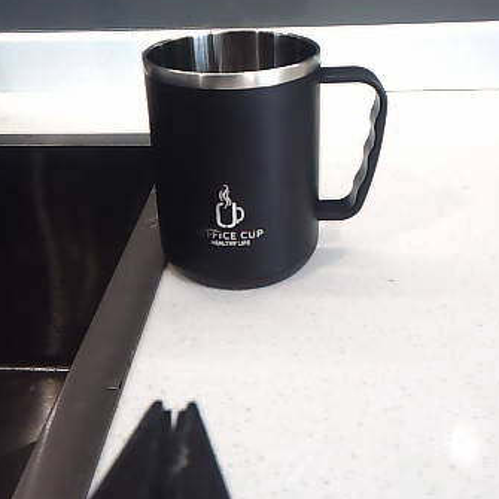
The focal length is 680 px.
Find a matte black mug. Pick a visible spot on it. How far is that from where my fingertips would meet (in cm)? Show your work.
Where the fingertips would meet: pixel (177, 431), depth ≈ 9.6 cm
Matte black mug: pixel (230, 96), depth ≈ 28.6 cm
Ahead = object depth − fingertip depth = 28.6 − 9.6 = 19.0 cm
Right of the fingertips ≈ 0.4 cm
Down from the fingertips ≈ -6.8 cm
Total distance = √(ahead² + right² + down²) = √(19.0² + 0.4² + (-6.8)²) = 20.2 cm
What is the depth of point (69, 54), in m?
0.611
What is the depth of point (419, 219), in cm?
38.7
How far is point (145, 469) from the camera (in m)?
0.082
